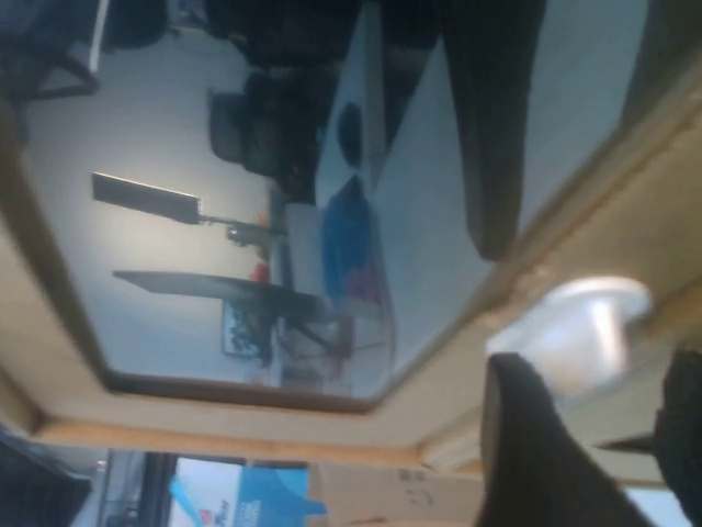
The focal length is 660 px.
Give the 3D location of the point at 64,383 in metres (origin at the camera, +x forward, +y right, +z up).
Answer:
(0.178, -0.074, -0.030)

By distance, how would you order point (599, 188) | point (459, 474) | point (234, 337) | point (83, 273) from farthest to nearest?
1. point (459, 474)
2. point (234, 337)
3. point (83, 273)
4. point (599, 188)

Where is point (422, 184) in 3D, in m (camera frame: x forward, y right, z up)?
(0.099, 0.012, 0.013)

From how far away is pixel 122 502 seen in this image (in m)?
1.82

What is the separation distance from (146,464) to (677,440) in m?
1.89

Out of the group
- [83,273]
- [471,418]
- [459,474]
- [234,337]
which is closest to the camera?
[83,273]

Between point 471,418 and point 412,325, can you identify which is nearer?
point 412,325

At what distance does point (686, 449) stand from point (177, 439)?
0.542ft

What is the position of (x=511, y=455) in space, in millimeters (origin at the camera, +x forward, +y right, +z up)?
(81, 21, -22)

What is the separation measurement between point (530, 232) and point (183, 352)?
90 millimetres

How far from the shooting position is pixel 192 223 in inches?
4.30

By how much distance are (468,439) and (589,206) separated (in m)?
0.13

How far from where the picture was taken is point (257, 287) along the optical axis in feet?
0.43

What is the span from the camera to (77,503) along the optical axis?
8.652ft

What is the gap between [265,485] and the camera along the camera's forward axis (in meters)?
1.27

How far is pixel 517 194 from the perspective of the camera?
0.10 m

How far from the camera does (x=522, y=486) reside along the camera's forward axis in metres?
0.07

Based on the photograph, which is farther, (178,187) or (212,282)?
(212,282)

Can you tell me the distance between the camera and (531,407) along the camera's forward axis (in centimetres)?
9.2

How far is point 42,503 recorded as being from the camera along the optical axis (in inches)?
92.11

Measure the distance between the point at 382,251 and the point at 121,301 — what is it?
2.15 inches

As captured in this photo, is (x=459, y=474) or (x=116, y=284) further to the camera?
(x=459, y=474)
